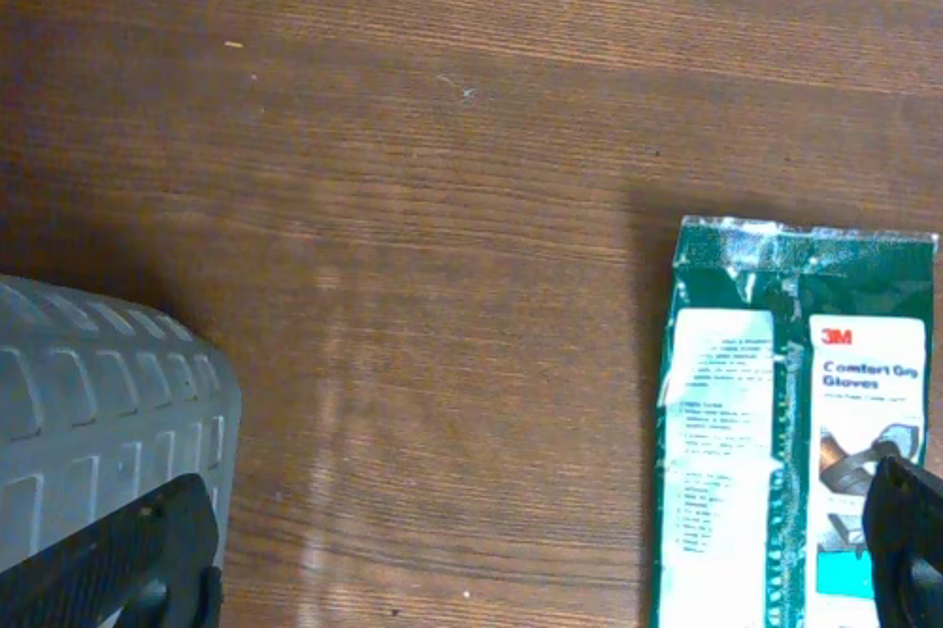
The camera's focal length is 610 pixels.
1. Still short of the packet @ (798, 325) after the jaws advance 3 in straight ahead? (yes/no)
Yes.
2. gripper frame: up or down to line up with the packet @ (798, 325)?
Down.
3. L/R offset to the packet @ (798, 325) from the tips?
13 cm to the right.
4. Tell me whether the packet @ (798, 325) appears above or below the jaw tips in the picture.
Above.
